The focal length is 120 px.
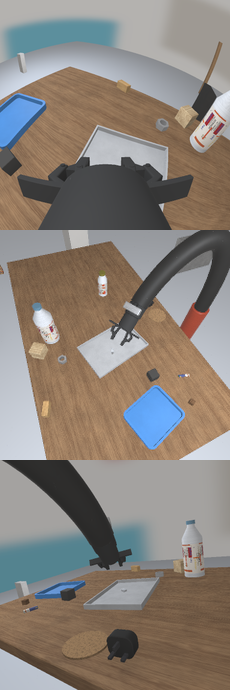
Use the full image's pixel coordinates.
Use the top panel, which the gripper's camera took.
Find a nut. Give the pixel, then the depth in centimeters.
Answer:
(160, 126), 30.7 centimeters

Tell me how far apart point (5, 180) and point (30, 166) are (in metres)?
0.065

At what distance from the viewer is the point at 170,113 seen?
38.4cm

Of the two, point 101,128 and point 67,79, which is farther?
point 67,79

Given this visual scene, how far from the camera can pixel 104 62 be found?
266.4cm

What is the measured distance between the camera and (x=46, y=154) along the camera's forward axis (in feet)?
0.681

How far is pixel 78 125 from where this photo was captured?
0.922 ft

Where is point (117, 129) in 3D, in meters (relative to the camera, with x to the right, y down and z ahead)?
(0.007, 0.036, 0.292)

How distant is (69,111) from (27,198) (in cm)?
23.8

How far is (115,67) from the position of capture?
8.209ft

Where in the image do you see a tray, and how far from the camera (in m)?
(12, 119), 0.244 m

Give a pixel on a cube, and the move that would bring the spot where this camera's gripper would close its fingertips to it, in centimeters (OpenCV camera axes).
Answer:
[186,116], offset (22.5, -5.0, 19.5)

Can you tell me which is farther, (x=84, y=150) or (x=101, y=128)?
(x=101, y=128)

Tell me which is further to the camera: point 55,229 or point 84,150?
point 84,150

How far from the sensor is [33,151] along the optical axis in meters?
0.204

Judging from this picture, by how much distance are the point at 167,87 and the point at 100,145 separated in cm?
233.6

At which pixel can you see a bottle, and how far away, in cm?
[216,119], 21.5 cm

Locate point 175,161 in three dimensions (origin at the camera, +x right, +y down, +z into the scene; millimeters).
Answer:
(142, 107, 246)

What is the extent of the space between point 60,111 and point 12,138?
14.8 cm

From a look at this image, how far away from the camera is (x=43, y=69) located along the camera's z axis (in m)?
2.045

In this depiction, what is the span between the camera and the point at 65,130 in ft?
0.862

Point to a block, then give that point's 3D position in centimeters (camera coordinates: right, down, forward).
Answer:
(7, 161), at (-18.3, 8.2, 14.0)
